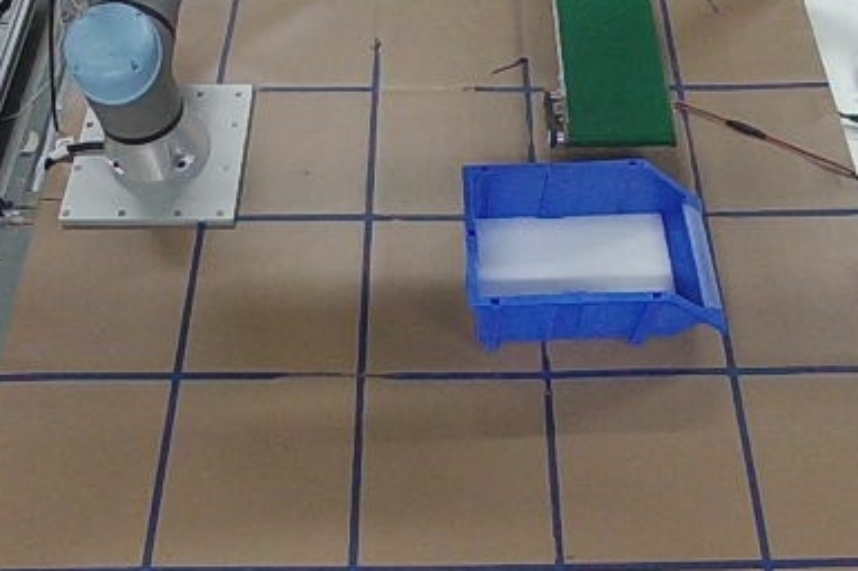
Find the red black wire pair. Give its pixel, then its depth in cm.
(741, 128), 125.6 cm
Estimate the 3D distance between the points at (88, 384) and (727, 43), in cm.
108.9
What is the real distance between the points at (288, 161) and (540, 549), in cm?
65.3
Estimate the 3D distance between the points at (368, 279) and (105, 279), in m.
0.36
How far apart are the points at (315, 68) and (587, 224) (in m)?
0.51
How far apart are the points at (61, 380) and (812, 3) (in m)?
1.38
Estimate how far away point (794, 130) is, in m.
1.25
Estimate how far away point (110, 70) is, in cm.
101.9
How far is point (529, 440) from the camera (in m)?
1.02
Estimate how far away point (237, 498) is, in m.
0.99
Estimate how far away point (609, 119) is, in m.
1.18
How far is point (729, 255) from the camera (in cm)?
114.5
